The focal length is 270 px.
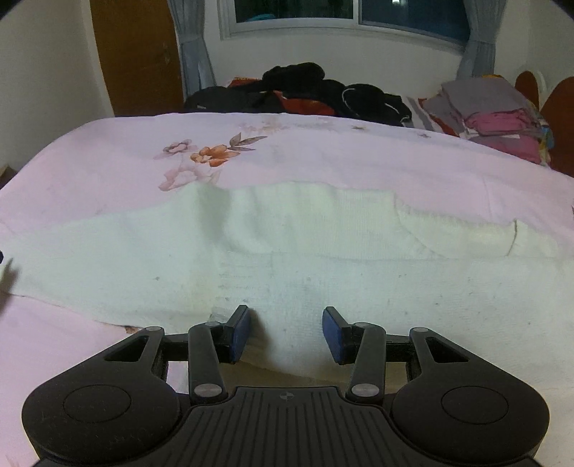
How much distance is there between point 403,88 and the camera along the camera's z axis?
1421mm

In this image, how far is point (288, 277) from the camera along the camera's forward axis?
0.586 ft

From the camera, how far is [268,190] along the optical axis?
24.2cm

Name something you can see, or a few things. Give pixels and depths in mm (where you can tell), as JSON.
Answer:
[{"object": "brown door", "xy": [136, 54], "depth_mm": 1441}, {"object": "window", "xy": [297, 18]}, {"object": "white garment", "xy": [287, 251], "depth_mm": 195}, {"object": "pink floral sheet", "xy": [323, 158], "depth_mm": 283}]

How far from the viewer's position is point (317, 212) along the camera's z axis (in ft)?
0.724

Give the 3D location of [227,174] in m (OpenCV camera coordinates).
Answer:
(-0.062, -0.076, 0.265)

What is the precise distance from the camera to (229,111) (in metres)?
0.902

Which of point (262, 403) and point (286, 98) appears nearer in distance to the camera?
point (262, 403)

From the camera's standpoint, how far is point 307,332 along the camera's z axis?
0.150 meters

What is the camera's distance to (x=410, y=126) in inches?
40.67

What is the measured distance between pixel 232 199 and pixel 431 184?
204 mm

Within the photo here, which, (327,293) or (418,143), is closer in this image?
(327,293)

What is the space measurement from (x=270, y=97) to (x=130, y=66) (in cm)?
159.1

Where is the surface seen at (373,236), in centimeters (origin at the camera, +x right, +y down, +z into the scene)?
(6.7, -0.9, 20.1)

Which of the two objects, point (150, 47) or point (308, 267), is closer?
point (308, 267)

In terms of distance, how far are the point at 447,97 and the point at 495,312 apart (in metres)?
1.541

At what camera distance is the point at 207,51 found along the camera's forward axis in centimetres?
144.7

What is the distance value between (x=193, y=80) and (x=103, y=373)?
76.18 inches
